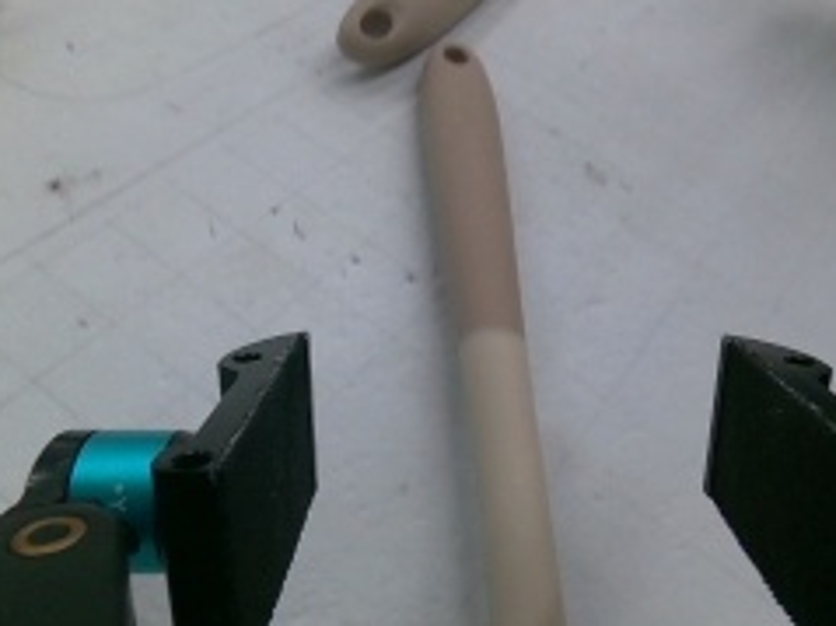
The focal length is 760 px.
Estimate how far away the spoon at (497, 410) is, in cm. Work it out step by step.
Actual size ≈ 1.5 cm
Endpoints: (462, 415), (532, 407)
Size in pixels = √((532 − 462)² + (415 − 407)²) = 70 px
Depth = focal length × actual size ÷ size in pixels = 760 × 1.5 ÷ 70 = 16.3 cm
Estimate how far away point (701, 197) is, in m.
0.230
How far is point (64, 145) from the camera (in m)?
0.193
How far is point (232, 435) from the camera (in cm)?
7.6
